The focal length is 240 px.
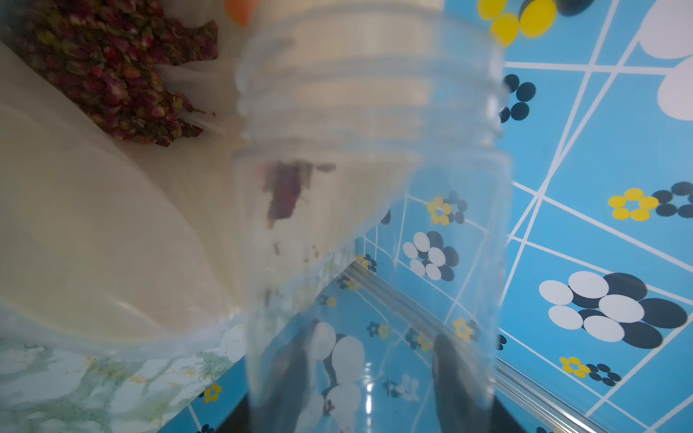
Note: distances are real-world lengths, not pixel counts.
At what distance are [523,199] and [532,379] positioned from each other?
1.130 feet

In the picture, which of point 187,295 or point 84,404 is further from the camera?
point 84,404

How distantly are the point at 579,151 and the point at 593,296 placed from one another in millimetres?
197

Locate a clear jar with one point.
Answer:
(371,188)

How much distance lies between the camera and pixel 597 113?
266 mm

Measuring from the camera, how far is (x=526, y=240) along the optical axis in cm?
36.7

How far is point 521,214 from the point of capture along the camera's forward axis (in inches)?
14.09

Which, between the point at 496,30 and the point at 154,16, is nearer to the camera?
the point at 154,16

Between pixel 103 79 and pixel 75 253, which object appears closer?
pixel 75 253

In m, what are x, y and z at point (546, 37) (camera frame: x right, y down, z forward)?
(0.207, -0.181, 0.269)

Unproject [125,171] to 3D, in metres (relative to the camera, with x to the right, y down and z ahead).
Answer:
(-0.099, -0.016, 0.101)

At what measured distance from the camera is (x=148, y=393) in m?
0.376

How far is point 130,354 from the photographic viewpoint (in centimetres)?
8.1

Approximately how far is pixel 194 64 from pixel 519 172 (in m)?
0.407

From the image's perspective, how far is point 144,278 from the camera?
84 mm

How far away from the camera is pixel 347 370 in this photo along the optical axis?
2.98 inches

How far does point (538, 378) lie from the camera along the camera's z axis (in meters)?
0.450

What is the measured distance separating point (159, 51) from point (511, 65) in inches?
14.77
